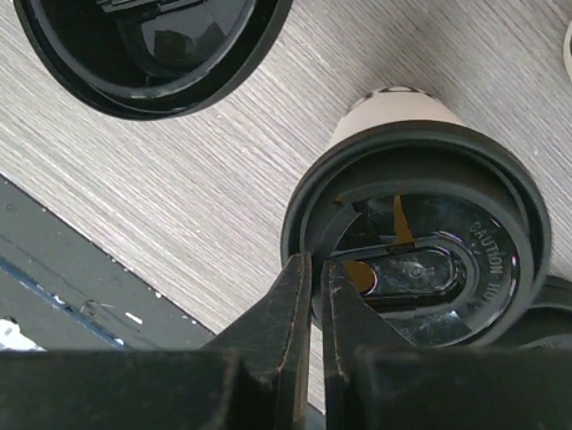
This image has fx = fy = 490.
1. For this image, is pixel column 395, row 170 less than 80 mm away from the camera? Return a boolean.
false
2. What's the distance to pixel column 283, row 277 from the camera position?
about 121 mm
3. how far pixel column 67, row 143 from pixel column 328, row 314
about 245 mm
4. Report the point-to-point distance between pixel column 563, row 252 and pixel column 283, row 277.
about 227 mm
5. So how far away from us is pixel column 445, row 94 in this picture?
about 245 mm
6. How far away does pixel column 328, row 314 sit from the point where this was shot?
about 97 mm
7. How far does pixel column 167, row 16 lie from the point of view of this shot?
about 142 mm
